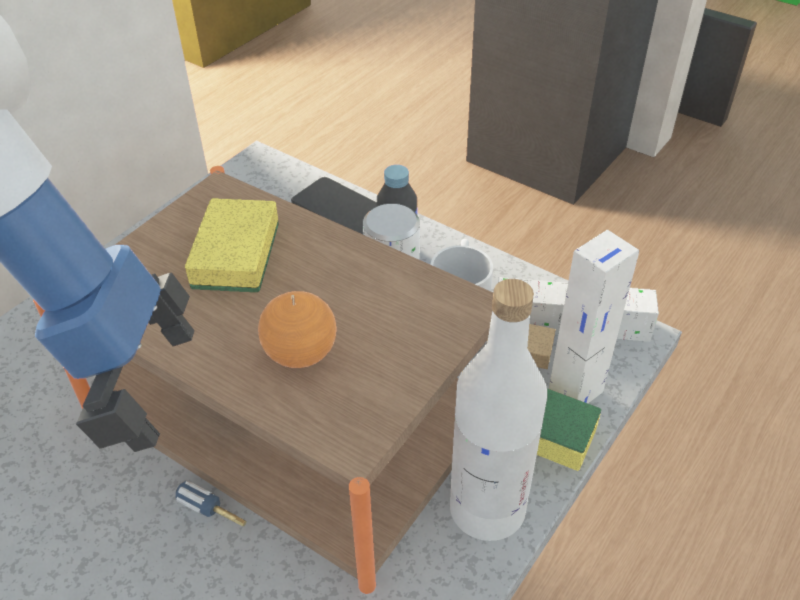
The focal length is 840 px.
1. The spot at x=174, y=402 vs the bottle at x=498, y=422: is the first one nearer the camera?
no
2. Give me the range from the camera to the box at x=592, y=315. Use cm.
81.5 cm
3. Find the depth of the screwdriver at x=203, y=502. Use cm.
82.3 cm
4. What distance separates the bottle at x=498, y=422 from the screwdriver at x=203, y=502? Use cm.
32.2 cm
